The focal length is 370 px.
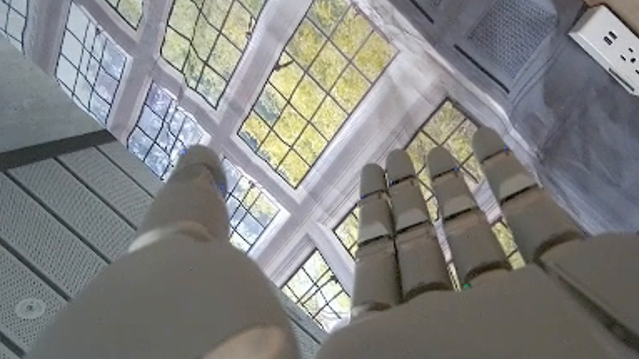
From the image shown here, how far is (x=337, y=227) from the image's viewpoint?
2.628ft

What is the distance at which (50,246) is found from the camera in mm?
1496

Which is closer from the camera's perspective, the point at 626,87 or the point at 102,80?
the point at 626,87

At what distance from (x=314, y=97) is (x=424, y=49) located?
217mm

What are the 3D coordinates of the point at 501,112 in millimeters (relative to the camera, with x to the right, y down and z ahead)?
(329, -110, 639)

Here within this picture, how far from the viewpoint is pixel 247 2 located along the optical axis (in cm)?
71.4

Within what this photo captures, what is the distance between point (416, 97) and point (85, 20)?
29.00 inches

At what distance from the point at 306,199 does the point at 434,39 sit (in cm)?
38.9

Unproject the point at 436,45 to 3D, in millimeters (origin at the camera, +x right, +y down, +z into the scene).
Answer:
(208, -214, 645)

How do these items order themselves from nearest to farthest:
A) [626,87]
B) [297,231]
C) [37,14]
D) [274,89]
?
1. [626,87]
2. [274,89]
3. [297,231]
4. [37,14]

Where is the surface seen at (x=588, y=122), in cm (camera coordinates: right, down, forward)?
(45.9, -9.0, 58.4)

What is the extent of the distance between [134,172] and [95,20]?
3.865 ft

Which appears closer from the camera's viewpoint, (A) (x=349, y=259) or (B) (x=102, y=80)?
(A) (x=349, y=259)

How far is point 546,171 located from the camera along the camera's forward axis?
0.60 meters

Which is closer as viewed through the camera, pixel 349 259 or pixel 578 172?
pixel 578 172

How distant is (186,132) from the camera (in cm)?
89.5

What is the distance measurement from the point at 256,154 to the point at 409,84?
0.35 meters

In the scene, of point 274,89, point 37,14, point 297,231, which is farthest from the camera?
point 37,14

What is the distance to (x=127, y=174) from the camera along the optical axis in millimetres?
1931

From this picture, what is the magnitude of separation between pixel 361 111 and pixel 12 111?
1.52 metres

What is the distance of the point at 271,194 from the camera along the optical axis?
0.85m

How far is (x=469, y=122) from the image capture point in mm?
676

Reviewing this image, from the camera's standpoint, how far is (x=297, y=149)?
0.78 m
